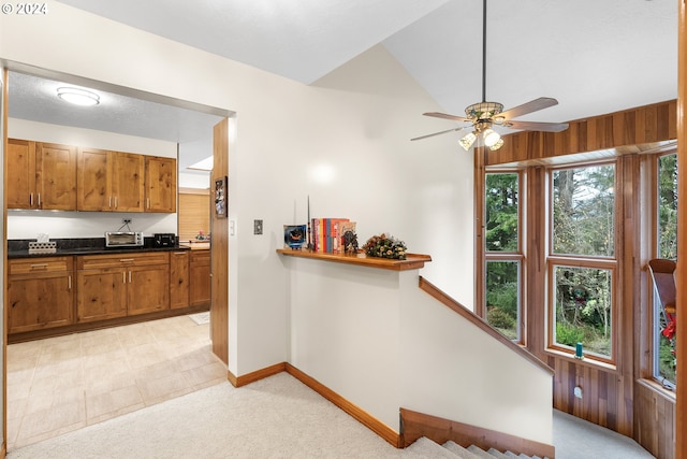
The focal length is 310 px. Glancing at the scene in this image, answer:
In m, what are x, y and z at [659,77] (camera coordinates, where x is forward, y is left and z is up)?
(2.91, -2.96, 1.42)

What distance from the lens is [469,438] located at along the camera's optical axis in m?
2.21

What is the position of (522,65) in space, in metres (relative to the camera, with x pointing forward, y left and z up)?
(3.33, -1.92, 1.76)

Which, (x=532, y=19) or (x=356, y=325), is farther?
(x=532, y=19)

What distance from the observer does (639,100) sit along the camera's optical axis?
321cm

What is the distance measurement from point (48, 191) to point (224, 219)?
111 inches

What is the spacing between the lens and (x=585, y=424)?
3914 millimetres

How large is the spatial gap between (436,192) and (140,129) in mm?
4227

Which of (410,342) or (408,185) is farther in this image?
(408,185)

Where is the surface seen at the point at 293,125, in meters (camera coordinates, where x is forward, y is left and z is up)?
(2.88, 0.46, 0.96)

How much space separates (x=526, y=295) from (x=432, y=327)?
339 centimetres

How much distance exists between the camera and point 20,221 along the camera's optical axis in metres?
3.93

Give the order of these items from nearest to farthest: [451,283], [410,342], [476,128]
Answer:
[410,342], [476,128], [451,283]

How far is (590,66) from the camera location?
3061mm

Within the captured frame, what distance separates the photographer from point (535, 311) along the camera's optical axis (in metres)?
4.49

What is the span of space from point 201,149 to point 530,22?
4752 mm

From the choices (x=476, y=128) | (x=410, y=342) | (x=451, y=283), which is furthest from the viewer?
(x=451, y=283)

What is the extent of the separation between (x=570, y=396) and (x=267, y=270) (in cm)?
432

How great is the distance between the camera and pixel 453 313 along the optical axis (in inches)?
82.3

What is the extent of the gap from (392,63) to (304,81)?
66.5 inches

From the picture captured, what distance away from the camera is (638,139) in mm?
3326

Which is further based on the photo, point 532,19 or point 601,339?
point 601,339

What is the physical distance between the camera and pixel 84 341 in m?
3.55
